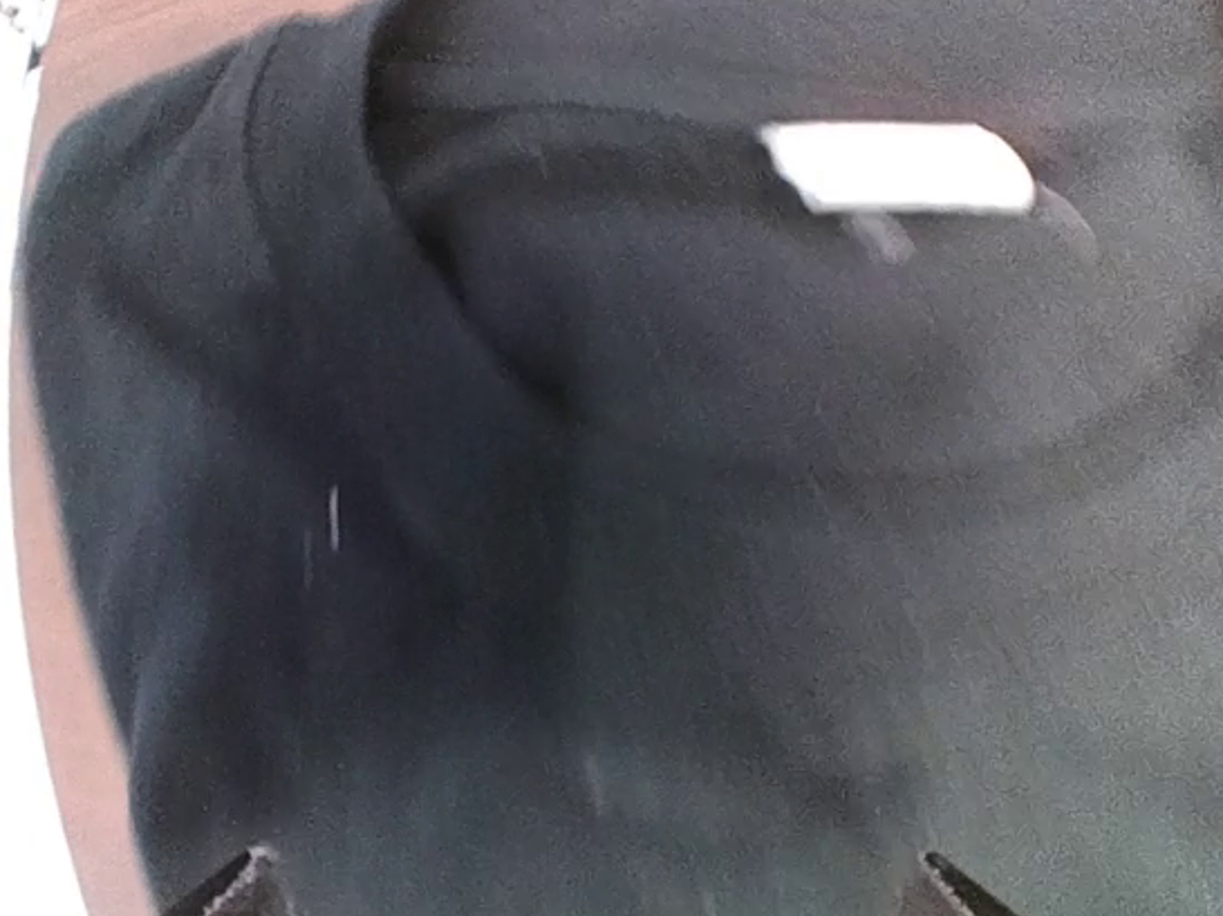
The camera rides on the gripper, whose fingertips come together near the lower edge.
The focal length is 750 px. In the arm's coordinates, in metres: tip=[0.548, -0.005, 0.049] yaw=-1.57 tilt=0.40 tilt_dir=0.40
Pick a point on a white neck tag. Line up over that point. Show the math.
White neck tag: at (841, 166)
Spot straight below the gripper: (623, 802)
Offset right in the image ≈ 0.037 m
Offset up in the image ≈ 0.109 m
Image right, in the arm's axes = (cos(yaw), sin(yaw)) = (cos(-1.57), sin(-1.57)) = (0.001, -1.000)
Image up, in the arm's axes = (-sin(yaw), cos(yaw)) = (1.000, 0.001)
Move = offset right × image right + offset up × image up = 0.037 × (0.001, -1.000) + 0.109 × (1.000, 0.001) = (0.109, -0.037) m
New position = tip + move = (0.548, -0.005) + (0.109, -0.037) = (0.657, -0.042) m
Length of the move = √(0.109² + (-0.037)²) = 0.115 m
Lined up before the move (within 0.02 m)? 0.115 ≥ 0.02, so no
